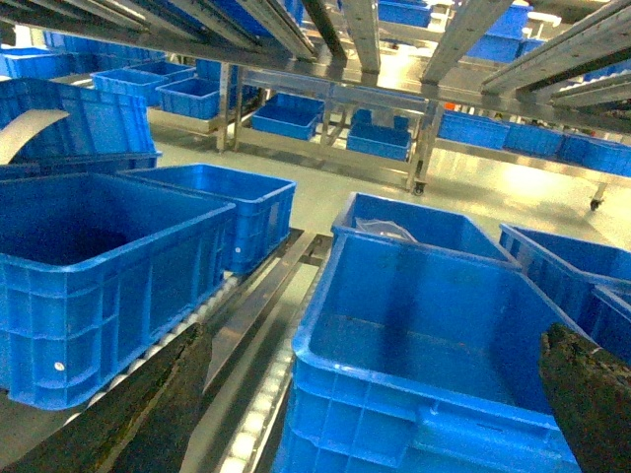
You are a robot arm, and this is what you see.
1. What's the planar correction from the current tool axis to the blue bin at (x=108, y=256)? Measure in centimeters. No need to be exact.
Move 25 centimeters left and 15 centimeters down.
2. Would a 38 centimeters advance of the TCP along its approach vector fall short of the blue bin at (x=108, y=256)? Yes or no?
no
